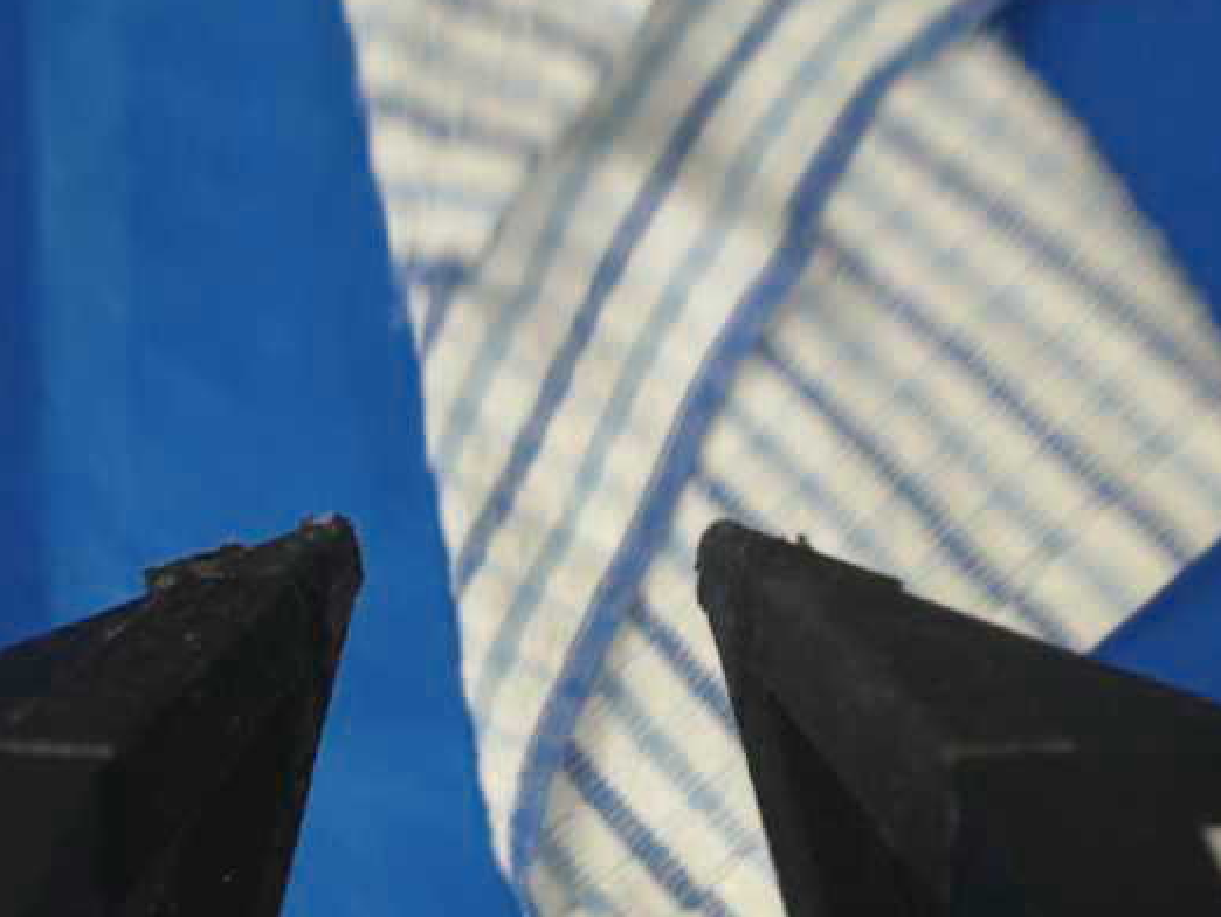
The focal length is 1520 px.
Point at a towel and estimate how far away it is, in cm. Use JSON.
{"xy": [754, 239], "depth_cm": 29.3}
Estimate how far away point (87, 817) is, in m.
0.085
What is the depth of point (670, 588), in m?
0.287
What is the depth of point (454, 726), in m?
0.283
